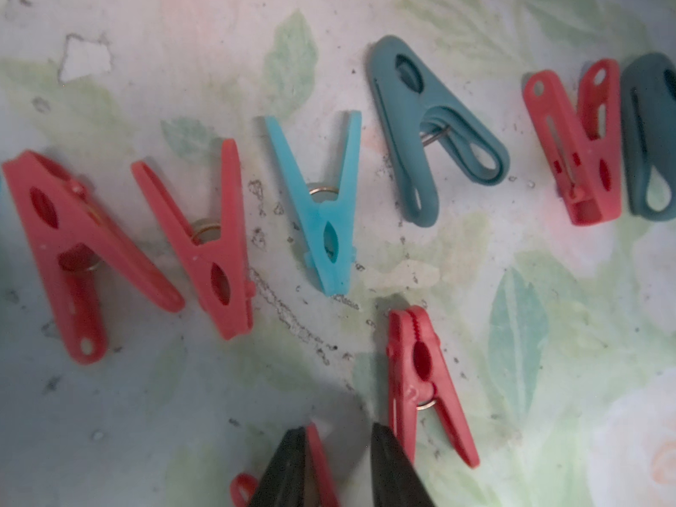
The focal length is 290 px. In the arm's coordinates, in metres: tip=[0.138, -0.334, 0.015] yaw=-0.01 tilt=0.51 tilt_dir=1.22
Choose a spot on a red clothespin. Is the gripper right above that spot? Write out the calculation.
Red clothespin: pixel (324, 475)
Going straight down, the gripper lands at: (337, 424)
Error right in the picture ≈ -0.005 m
Error up in the picture ≈ -0.014 m
Picture right, in the arm's axes = (cos(yaw), sin(yaw)) = (cos(-0.01), sin(-0.01)) = (1.000, -0.010)
Picture up, in the arm's axes = (-sin(yaw), cos(yaw)) = (0.010, 1.000)
Move = error right × picture right + error up × picture up = -0.005 × (1.000, -0.010) + (-0.014) × (0.010, 1.000) = (-0.005, -0.014) m
Goal = tip + move = (0.138, -0.334) + (-0.005, -0.014) = (0.133, -0.348) m
Distance to move = √((-0.005)² + (-0.014)²) = 0.015 m
Lined up (within 0.02 m)? 0.015 < 0.02, so yes
